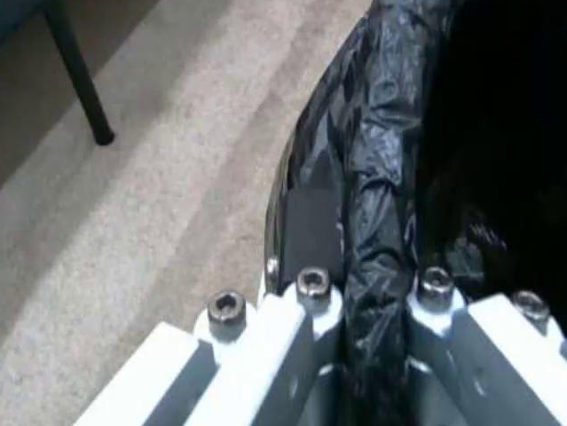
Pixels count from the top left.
I'd like to know which is nearer the camera: the surface at x=252, y=94 or the surface at x=90, y=227.
The surface at x=90, y=227

What is the depth separation between the surface at x=8, y=410 and the surface at x=58, y=164, the farther of the two? Measure in inches.
7.0 inches

If I'm looking through this camera, how far away is the surface at x=59, y=423? Measure in inches.
17.6 inches

Who is nearer to the camera, the surface at x=9, y=358 or the surface at x=137, y=164?
The surface at x=9, y=358

how far away is the surface at x=9, y=358 from the surface at x=8, y=410
Measure in inches.
1.8 inches

Estimate the real-world distance between the surface at x=252, y=94 and the surface at x=58, y=164. Measure in inches.
11.5 inches

